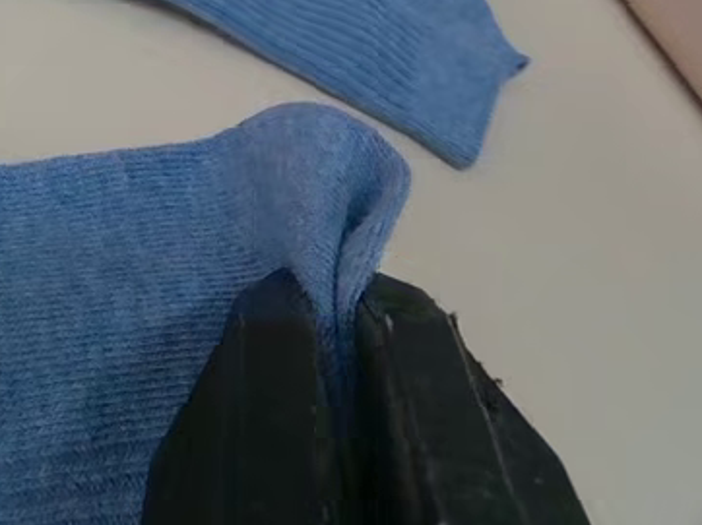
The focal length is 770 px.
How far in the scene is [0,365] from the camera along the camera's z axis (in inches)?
3.40

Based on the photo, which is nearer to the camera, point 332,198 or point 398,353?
point 398,353

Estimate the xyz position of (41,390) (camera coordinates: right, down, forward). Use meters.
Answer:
(-0.036, 0.015, 0.087)

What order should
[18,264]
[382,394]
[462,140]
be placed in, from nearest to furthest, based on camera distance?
[382,394]
[18,264]
[462,140]

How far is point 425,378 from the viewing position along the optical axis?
0.071 meters

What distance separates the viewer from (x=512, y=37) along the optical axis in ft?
0.796

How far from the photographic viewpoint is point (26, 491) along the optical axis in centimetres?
8.1

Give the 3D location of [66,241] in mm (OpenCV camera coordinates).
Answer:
(-38, -3, 100)

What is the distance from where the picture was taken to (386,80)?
17.8 cm

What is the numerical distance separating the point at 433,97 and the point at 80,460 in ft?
0.417

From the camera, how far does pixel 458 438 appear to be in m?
0.065

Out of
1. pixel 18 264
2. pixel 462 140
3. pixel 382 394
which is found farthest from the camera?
pixel 462 140

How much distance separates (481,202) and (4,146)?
112 millimetres

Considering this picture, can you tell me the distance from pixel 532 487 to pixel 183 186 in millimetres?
68

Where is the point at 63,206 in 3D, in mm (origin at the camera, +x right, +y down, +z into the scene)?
(-40, -8, 102)

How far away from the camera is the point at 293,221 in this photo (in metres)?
0.100

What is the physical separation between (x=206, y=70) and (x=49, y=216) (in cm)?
6.0

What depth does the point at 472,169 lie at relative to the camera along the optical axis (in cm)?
18.9

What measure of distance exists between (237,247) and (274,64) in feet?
0.226

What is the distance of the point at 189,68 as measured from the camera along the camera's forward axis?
0.147 m

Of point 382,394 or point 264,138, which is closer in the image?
point 382,394

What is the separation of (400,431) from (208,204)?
0.057 m
